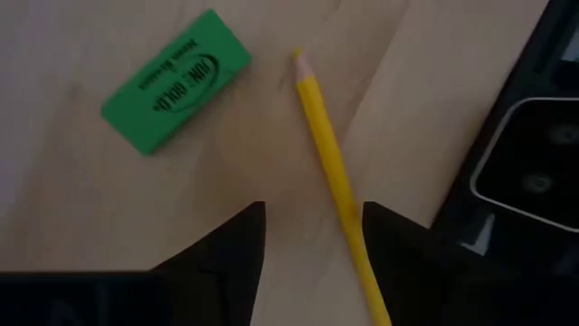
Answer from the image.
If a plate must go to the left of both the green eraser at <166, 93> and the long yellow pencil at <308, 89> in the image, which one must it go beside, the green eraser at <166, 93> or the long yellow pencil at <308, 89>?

the green eraser

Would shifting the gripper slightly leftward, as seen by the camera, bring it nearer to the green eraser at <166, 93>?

yes

